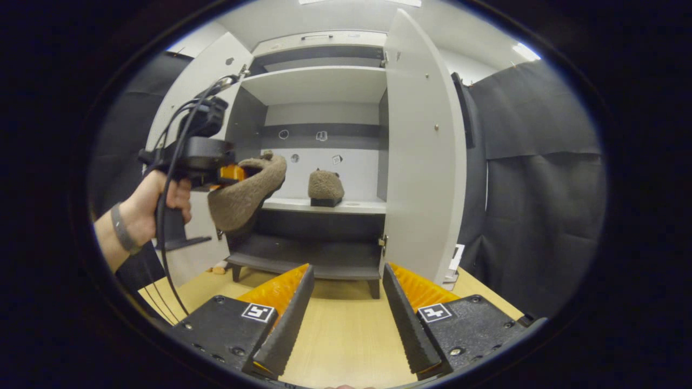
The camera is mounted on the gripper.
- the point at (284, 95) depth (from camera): 0.528 m
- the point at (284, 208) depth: 0.396 m
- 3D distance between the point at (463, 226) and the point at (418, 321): 1.122 m
